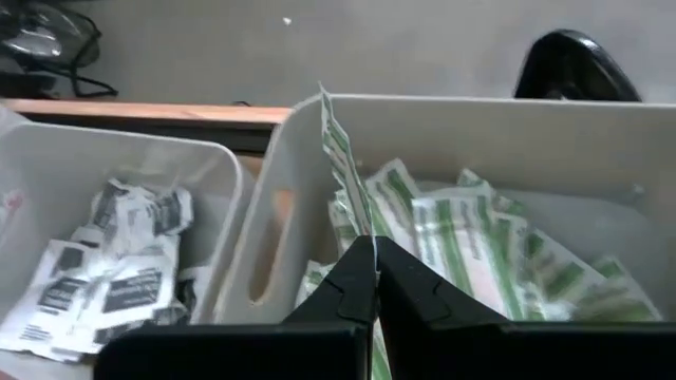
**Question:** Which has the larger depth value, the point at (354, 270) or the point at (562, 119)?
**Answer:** point at (562, 119)

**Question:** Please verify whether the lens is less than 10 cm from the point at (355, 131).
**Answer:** nope

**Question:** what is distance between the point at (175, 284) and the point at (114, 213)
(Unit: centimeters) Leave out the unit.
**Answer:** 9.3

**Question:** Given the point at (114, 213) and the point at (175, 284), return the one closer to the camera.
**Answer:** point at (175, 284)

